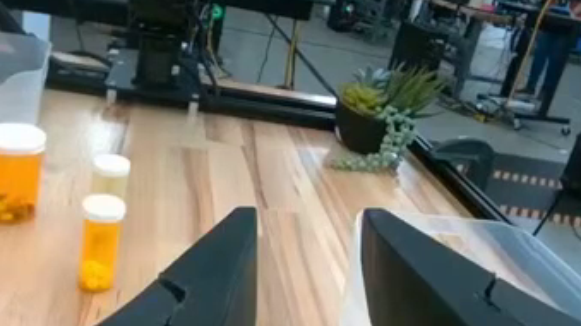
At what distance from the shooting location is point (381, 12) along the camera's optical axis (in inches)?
198.89

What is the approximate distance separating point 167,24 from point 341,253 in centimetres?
38.6

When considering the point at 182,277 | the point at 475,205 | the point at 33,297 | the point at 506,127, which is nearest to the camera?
the point at 182,277

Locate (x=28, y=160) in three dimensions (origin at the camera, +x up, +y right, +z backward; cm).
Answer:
(0.2, -19.3, -40.1)

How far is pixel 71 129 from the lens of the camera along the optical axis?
0.597 m

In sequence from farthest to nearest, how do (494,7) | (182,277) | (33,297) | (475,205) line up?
(494,7) → (475,205) → (33,297) → (182,277)

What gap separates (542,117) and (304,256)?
14.396 ft

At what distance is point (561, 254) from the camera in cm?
255.6

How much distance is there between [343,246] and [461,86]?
4.560 metres

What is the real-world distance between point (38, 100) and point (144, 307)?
518mm

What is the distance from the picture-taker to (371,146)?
70.3 centimetres

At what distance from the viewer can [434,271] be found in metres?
0.079

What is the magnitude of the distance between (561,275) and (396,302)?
46.5cm

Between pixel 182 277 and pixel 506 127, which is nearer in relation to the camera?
pixel 182 277

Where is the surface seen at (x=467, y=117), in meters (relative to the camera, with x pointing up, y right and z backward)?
(0.345, 1.317, -4.231)

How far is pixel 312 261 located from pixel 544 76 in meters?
4.484

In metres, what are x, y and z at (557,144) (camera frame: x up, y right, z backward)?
(0.135, 1.929, -4.113)

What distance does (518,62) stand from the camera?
169.52 inches

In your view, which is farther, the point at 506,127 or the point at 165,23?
the point at 506,127

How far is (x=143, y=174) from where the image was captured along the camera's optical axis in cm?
54.1

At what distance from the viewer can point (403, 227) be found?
0.097 meters

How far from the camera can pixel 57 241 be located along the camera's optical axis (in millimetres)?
410

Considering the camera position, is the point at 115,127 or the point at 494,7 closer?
the point at 115,127
